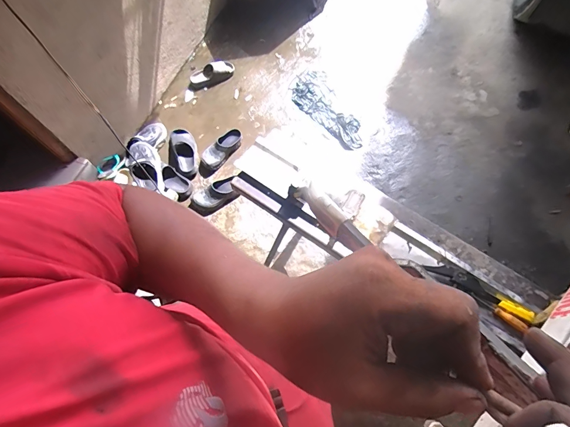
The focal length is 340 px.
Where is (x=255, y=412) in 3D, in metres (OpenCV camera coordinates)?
(-0.023, 0.154, 0.267)

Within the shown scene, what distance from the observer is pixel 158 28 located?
1758 mm

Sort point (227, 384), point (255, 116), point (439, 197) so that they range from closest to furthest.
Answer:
1. point (227, 384)
2. point (439, 197)
3. point (255, 116)

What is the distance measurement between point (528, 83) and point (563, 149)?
452 millimetres

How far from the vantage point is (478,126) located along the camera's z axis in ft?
6.042

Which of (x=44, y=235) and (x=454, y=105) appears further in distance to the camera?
(x=454, y=105)

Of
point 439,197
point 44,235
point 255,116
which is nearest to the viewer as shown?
point 44,235

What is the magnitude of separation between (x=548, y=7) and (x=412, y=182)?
112.6 centimetres

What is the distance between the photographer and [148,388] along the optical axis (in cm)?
19.8

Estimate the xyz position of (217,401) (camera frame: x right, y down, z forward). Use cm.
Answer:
(-4.6, 12.8, 23.5)

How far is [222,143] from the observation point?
1689 millimetres

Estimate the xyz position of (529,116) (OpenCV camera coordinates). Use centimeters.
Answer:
(133.5, -53.3, 186.0)

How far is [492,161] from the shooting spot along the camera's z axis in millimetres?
1771

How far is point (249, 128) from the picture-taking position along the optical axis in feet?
5.999

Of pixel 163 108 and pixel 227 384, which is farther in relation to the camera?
pixel 163 108

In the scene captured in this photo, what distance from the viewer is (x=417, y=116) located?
1.897m

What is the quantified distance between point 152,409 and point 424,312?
15.8 cm

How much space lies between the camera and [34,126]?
115.8 cm

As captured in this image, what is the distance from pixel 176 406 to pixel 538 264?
1838mm

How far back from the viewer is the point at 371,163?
1.757m

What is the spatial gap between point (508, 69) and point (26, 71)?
2.344 m

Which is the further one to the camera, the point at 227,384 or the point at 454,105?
the point at 454,105

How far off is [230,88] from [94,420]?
1.965m
